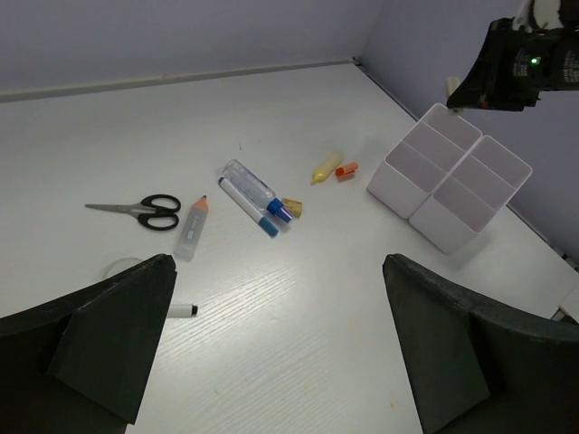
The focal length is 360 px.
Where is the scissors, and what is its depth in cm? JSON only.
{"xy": [136, 210], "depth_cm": 46.2}
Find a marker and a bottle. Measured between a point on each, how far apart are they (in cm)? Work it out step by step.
Marker: pixel (236, 194), depth ≈ 52.2 cm
Bottle: pixel (236, 172), depth ≈ 52.6 cm
Offset in the image plane ≈ 3.4 cm
Depth offset = 52.6 - 52.2 = 0.4 cm
Straight-line distance = sqrt(offset in the image plane^2 + depth offset^2) = sqrt(3.4^2 + 0.4^2) = 3.4 cm
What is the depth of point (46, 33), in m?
0.510
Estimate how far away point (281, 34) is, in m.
0.757
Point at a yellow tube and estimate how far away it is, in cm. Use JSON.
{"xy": [332, 162], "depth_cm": 62.5}
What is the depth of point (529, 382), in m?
0.060
